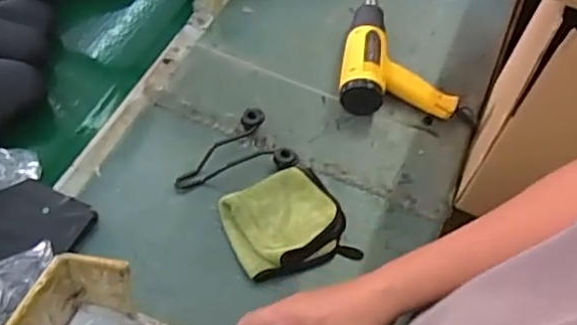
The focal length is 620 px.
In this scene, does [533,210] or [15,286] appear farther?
[15,286]

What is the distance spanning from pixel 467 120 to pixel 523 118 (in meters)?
0.266

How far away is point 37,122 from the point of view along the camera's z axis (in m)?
0.983

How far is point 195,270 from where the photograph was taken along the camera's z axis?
84.5 centimetres

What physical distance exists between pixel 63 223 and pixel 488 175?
58.9cm

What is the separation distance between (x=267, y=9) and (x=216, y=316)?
0.615 metres

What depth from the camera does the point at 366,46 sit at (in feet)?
3.395

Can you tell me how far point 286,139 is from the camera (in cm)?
99.4

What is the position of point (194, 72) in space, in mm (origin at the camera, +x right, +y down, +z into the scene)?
(-160, -152, 1036)

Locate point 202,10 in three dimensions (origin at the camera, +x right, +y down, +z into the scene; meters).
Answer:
(-0.159, -0.280, 1.125)

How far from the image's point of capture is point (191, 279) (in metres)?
0.835

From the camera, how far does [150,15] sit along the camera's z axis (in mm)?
1259

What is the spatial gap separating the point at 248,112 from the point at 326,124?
0.136 m

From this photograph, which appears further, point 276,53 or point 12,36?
point 276,53

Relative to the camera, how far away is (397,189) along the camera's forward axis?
3.125 ft

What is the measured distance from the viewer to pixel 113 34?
1.279m

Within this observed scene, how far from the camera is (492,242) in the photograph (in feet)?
1.682

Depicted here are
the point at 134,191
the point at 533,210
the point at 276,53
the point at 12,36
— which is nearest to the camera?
the point at 533,210

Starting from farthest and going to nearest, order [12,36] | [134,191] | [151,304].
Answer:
[12,36], [134,191], [151,304]

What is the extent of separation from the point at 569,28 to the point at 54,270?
23.58 inches

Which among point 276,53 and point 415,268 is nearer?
point 415,268

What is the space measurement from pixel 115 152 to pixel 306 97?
0.333 meters

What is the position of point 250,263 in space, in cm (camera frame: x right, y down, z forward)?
(-5.2, 13.7, 84.1)
